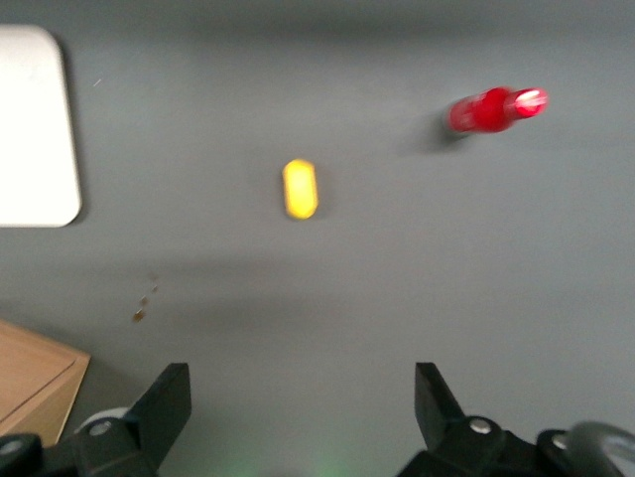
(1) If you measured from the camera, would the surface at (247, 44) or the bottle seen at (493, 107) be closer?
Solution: bottle seen at (493, 107)
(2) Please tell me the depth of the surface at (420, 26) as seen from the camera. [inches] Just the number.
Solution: 20.4
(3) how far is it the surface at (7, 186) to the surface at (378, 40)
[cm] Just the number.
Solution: 57.3
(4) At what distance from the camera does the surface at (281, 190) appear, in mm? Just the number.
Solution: 564
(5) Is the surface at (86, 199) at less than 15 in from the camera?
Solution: no
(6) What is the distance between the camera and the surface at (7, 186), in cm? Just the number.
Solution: 55.4
